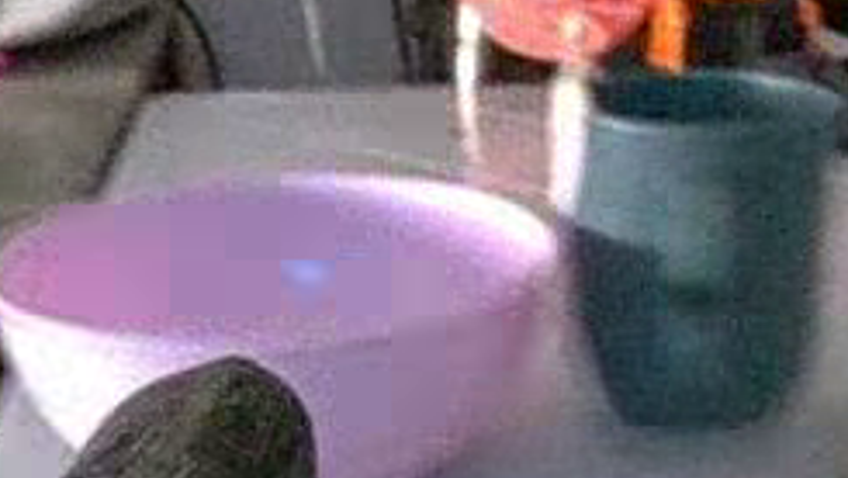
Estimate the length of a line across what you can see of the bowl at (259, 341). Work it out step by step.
Physical size ≈ 12.5 cm
Edges: (1, 341), (538, 341)
Apparent size = 538 − 1 = 537 px
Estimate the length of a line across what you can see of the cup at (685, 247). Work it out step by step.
Physical size ≈ 6.4 cm
Edges: (576, 234), (817, 263)
Apparent size = √((817 − 576)² + (263 − 234)²) = 243 px
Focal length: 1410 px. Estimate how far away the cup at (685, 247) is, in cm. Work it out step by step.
Distance from the camera = focal length × physical size ÷ apparent size = 1410 × 6.4 ÷ 243 = 37.1 cm
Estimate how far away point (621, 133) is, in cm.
35.8
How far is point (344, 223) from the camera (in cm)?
42.0
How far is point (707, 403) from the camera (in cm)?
38.2
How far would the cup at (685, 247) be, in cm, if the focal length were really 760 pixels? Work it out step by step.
Distance from the camera = focal length × physical size ÷ apparent size = 760 × 6.4 ÷ 243 = 20.0 cm
